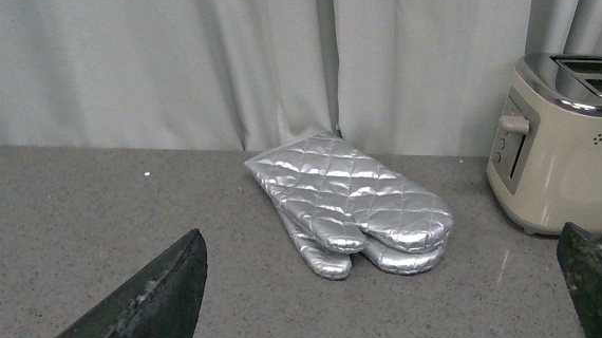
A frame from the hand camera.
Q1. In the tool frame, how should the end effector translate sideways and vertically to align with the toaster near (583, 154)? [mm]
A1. 252mm to the right; 150mm down.

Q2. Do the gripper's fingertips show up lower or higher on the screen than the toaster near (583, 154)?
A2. Lower.

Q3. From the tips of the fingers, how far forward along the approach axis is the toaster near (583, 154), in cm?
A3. 31.0cm.

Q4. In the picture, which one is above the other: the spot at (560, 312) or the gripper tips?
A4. The gripper tips.

